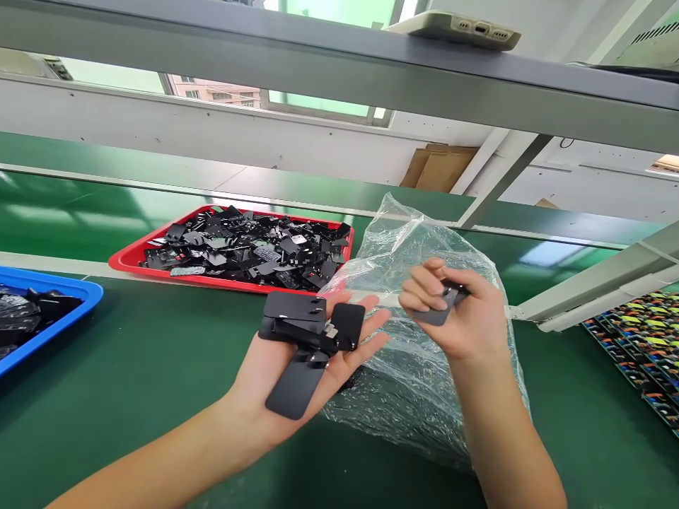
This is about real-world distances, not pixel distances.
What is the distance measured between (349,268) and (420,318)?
264 millimetres

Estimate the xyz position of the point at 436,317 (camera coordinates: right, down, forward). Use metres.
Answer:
(0.089, 0.076, 0.208)

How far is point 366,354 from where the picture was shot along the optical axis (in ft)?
0.654

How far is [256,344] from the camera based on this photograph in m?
0.177

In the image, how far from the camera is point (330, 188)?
171.5cm

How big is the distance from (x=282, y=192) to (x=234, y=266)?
1.205 metres

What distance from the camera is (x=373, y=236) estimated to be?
20.59 inches

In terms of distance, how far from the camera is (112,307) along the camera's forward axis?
382 mm

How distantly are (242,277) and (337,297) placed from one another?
18.5cm

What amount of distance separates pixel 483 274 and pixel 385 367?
1.214ft

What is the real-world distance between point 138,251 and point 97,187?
364.8cm

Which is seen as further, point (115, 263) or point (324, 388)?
point (115, 263)

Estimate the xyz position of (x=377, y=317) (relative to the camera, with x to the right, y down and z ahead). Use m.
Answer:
(0.035, 0.077, 0.210)

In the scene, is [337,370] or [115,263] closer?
[337,370]

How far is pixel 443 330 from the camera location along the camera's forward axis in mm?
206

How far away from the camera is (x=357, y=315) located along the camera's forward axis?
20.4cm

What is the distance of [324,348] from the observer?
187mm

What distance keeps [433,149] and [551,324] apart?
2.015 metres

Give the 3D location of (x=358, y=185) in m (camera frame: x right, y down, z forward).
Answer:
(0.157, -0.738, 1.857)

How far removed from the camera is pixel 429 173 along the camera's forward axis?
1.966m
